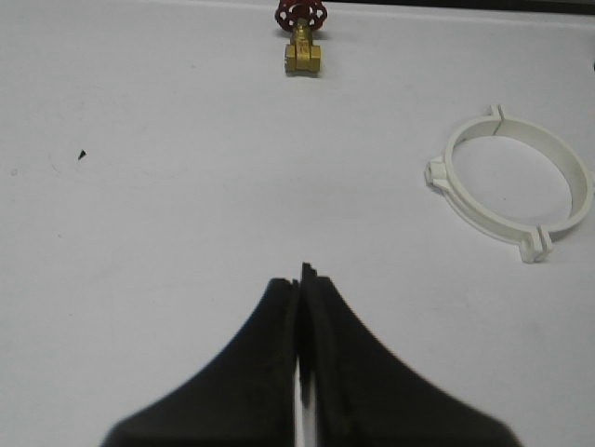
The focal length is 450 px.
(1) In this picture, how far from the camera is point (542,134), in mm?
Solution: 418
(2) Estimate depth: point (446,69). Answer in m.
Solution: 0.479
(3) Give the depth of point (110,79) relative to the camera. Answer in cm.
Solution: 43.3
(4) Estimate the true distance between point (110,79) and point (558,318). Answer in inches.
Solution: 16.9
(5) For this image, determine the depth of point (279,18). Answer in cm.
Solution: 47.5
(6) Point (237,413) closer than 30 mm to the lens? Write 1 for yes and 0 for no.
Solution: 0
